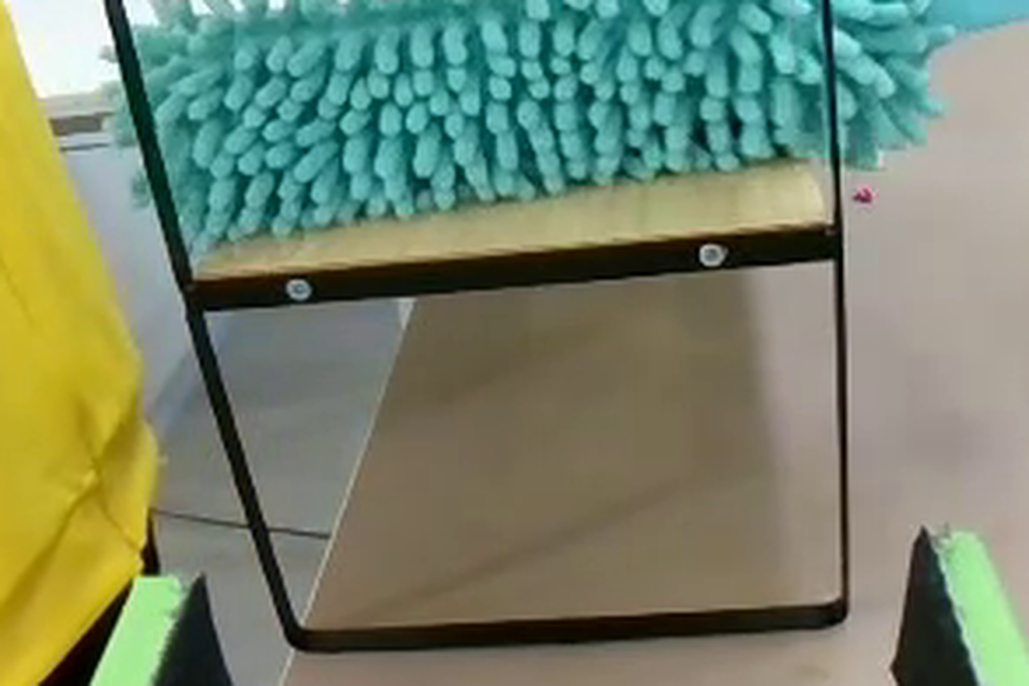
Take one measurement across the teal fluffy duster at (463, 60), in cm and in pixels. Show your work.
Actual span ≈ 24.5 cm
Opposite edges: (151, 100), (936, 1)
Span in the image = sqrt((936 - 151)^2 + (100 - 1)^2) = 791 px
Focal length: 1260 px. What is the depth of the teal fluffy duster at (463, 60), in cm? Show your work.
Distance = focal length * actual span / span in the image = 1260 * 24.5 / 791 = 39.0 cm
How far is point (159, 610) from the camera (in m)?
0.133
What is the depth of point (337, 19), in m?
0.378
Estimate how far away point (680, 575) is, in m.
0.467
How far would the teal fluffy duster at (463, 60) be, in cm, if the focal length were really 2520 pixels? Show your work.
Distance = focal length * actual span / span in the image = 2520 * 24.5 / 791 = 78.1 cm
